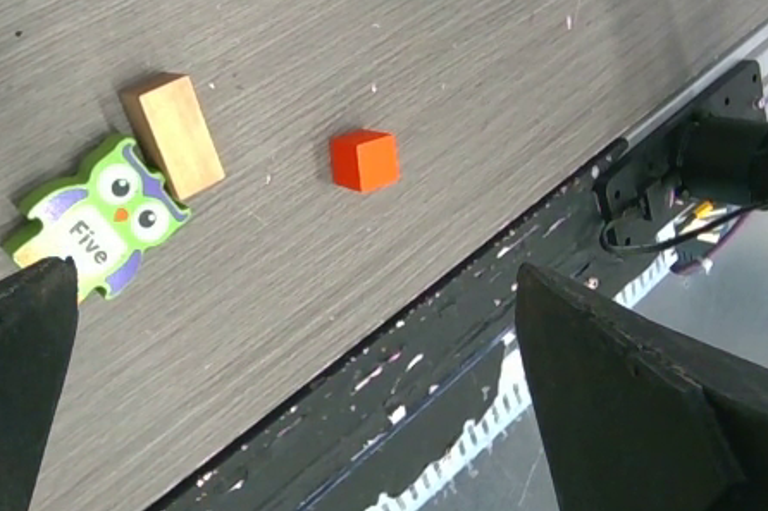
The answer for where the brown block at (162, 107) is vertically in the image relative to the green owl block at (105, 212) is up.
Side of the gripper the brown block at (162, 107) is on (as seen in the image): left
For it to be horizontally centred in the picture, the green owl block at (105, 212) would have to travel to the right.
